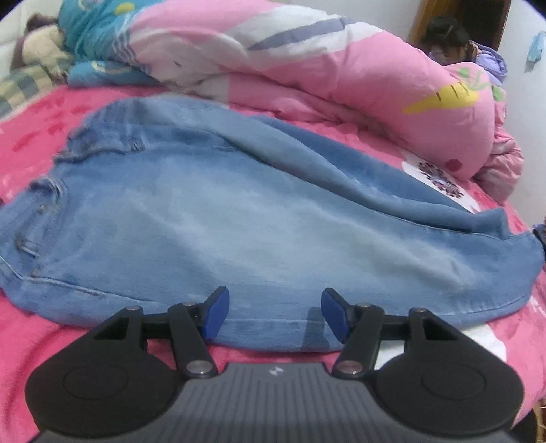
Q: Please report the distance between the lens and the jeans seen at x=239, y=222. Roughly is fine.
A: 21 centimeters.
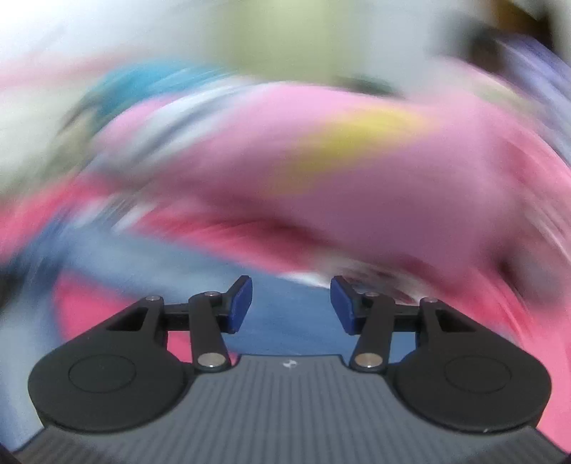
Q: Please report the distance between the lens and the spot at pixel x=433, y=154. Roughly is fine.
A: 25 centimeters.
